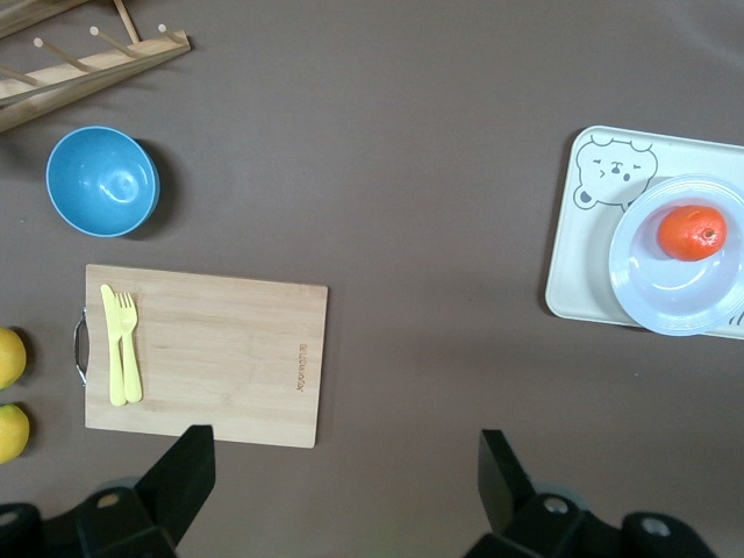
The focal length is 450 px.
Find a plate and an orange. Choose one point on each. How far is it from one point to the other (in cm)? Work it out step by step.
Plate: at (635, 274), depth ≈ 63.5 cm
Orange: at (692, 233), depth ≈ 56.9 cm
Offset in the image plane ≈ 6.3 cm
Depth offset = 63.5 − 56.9 = 6.6 cm
Distance = √(offset in the image plane² + depth offset²) = √(6.3² + 6.6²) = 9.1 cm
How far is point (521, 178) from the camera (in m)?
0.616
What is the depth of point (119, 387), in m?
0.627
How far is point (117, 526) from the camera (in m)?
0.098
